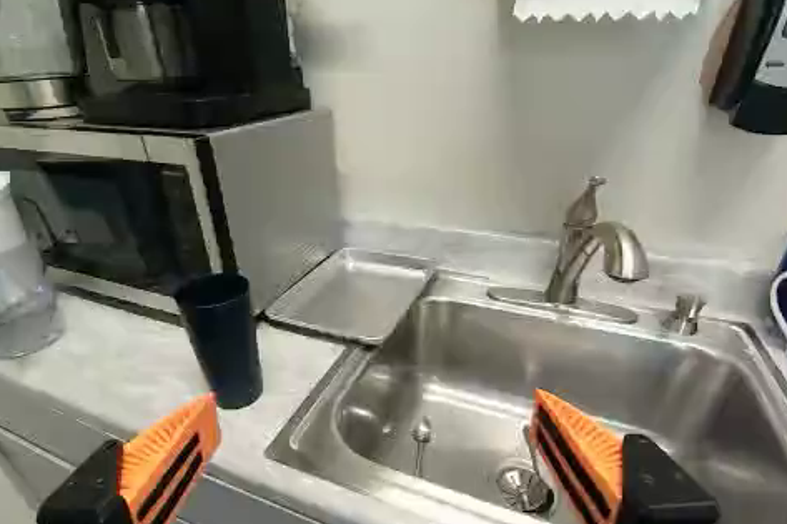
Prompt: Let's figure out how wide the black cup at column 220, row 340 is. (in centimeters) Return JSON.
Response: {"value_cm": 7.6}

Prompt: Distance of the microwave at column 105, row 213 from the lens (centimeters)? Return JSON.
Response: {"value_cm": 62.8}

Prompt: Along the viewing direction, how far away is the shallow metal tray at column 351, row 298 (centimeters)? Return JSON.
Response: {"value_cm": 78.0}

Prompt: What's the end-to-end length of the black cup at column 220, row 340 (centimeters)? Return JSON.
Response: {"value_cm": 18.5}

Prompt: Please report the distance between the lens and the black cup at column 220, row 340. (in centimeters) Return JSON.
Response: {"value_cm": 47.5}

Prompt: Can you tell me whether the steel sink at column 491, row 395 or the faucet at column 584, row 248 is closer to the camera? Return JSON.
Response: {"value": "faucet"}

